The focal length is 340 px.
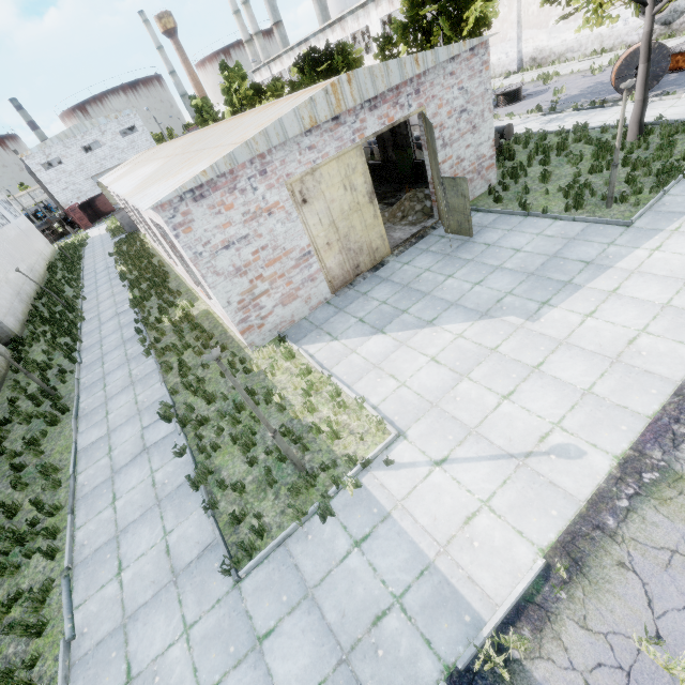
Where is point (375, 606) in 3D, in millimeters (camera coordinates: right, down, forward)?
(487, 3933, 5105)

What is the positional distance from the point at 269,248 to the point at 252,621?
345 inches

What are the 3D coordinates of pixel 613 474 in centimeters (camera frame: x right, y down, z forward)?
(423, 206, 534)

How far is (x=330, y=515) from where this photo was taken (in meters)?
6.31

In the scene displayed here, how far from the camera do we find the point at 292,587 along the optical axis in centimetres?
567

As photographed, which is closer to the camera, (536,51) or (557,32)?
(557,32)

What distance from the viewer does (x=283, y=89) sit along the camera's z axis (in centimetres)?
3262

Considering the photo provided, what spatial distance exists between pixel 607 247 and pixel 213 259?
10.8 m

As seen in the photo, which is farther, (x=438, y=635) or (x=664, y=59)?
(x=664, y=59)

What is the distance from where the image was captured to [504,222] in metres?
12.2

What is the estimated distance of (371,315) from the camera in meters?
10.6

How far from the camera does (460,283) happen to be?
10.4 meters

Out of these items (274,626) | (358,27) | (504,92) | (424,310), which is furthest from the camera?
(358,27)

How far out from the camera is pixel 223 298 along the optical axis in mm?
10062

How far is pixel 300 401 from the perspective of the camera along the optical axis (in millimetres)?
8852

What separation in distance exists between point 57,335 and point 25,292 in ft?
40.1

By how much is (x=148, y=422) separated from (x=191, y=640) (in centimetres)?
637

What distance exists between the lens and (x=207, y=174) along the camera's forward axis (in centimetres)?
845

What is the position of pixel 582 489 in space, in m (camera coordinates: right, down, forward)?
(3.74, 2.29, 5.33)

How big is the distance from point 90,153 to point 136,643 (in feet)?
239

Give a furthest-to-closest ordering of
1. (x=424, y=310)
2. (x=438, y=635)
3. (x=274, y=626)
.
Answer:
(x=424, y=310) → (x=274, y=626) → (x=438, y=635)

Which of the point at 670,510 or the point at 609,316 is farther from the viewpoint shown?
the point at 609,316

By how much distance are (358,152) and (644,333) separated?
892 cm
